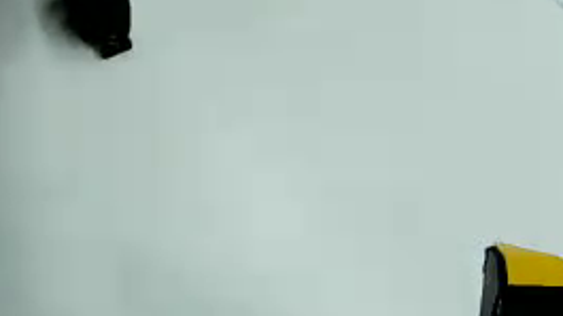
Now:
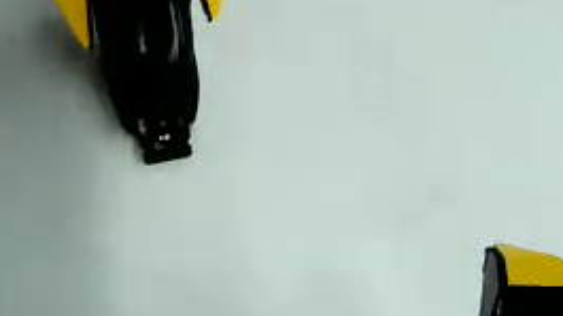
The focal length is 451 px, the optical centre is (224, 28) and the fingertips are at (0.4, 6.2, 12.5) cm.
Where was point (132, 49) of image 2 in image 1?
out of view
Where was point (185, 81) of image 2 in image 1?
[121, 9]
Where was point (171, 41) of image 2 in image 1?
out of view
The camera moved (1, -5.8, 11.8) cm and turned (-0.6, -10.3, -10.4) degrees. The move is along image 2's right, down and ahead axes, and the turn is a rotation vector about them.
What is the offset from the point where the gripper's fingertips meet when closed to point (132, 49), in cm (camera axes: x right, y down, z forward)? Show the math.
Match in image 1: out of view, so can't triangulate
Estimated depth ≈ 19.6 cm
Right of the camera = (x - centre x) × depth / focal length = (132 - 224) × 19.6 / 451 = -4.0 cm
Down from the camera = (y - centre y) × depth / focal length = (49 - 28) × 19.6 / 451 = 0.9 cm
Offset = (right, down, depth) - fingertips = (-4.0, 0.9, 19.6) - (0.4, 6.2, 12.5) = (-4.4, -5.3, 7.1) cm
Between the fingers? no
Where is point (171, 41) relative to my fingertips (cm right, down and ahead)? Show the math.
Match in image 1: out of view, so can't triangulate
Estimated depth ≈ 19.6 cm
Right of the camera = (x - centre x) × depth / focal length = (171 - 224) × 19.6 / 451 = -2.3 cm
Down from the camera = (y - centre y) × depth / focal length = (41 - 28) × 19.6 / 451 = 0.6 cm
Offset = (right, down, depth) - fingertips = (-2.3, 0.6, 19.6) - (0.4, 6.2, 12.5) = (-2.7, -5.6, 7.1) cm
Between the fingers? no
